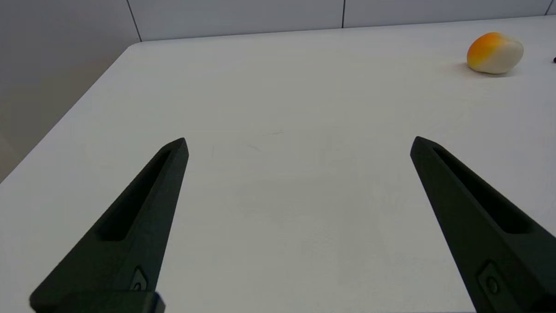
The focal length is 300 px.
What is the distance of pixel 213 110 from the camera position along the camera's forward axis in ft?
1.255

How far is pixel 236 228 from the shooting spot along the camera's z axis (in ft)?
0.784

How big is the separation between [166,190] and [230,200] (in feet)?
0.560

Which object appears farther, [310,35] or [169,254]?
[310,35]

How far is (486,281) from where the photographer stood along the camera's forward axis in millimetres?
76

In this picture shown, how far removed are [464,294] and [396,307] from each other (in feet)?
0.150

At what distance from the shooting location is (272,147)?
12.43 inches

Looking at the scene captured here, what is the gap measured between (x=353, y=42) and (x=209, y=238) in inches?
17.56

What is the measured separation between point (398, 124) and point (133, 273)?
322mm

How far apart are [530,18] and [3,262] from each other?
0.879 m

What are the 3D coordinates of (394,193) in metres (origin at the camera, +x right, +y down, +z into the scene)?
(0.101, 0.032, 0.257)

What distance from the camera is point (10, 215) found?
265 mm

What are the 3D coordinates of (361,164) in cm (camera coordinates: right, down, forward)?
(8.1, 0.8, 28.8)

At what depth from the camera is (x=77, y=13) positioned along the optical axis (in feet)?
1.833

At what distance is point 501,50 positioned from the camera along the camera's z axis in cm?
38.9

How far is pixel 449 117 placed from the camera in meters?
0.340

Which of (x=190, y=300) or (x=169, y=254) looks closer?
(x=190, y=300)

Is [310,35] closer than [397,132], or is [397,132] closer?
[397,132]

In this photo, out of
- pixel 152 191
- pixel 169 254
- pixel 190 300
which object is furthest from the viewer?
pixel 169 254

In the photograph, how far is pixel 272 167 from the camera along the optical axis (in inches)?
11.51

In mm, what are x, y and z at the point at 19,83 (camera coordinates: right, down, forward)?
(-556, -157, 640)

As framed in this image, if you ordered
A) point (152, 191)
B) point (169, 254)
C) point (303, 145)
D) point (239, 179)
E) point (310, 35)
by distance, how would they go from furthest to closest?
1. point (310, 35)
2. point (303, 145)
3. point (239, 179)
4. point (169, 254)
5. point (152, 191)

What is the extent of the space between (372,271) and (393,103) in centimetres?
23.5
